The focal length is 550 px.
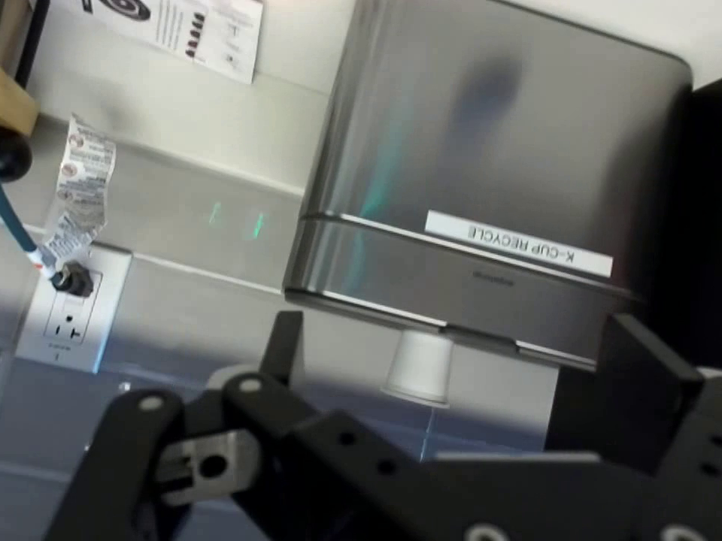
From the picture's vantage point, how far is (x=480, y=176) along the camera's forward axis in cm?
33.9

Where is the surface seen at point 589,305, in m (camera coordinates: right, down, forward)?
(0.140, 0.022, 0.343)

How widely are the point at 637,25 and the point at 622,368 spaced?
0.958 feet

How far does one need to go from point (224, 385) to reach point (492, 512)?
61mm

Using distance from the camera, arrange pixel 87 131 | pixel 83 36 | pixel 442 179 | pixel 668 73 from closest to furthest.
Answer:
1. pixel 442 179
2. pixel 668 73
3. pixel 87 131
4. pixel 83 36

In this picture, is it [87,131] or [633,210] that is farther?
[87,131]

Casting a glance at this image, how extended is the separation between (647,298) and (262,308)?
336 millimetres

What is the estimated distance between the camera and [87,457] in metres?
0.091

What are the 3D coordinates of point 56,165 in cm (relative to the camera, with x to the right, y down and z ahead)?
(-27.2, -9.4, 48.7)

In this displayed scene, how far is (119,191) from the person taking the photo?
0.510 m

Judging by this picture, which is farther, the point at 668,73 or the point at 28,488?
the point at 28,488

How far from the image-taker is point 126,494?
83 millimetres

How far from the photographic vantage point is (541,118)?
13.81 inches

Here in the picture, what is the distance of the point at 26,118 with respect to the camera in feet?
1.469

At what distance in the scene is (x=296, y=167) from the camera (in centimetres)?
54.7

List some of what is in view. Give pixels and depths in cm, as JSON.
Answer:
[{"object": "grey metal bin", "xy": [485, 165], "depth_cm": 34.1}]

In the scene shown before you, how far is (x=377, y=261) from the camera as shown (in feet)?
1.061

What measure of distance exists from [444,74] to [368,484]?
12.15 inches
